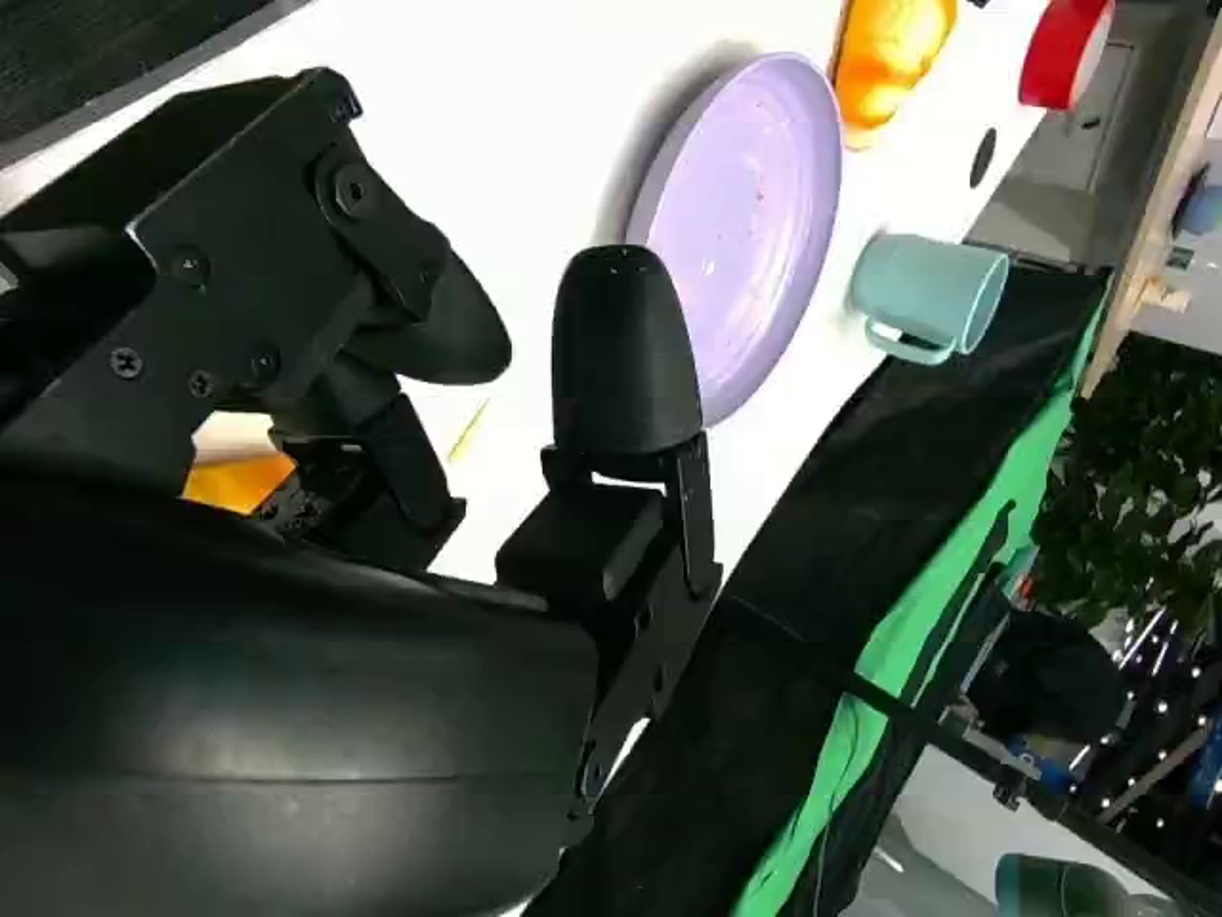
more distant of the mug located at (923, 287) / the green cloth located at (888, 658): The green cloth.
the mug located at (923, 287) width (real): 0.11 meters.
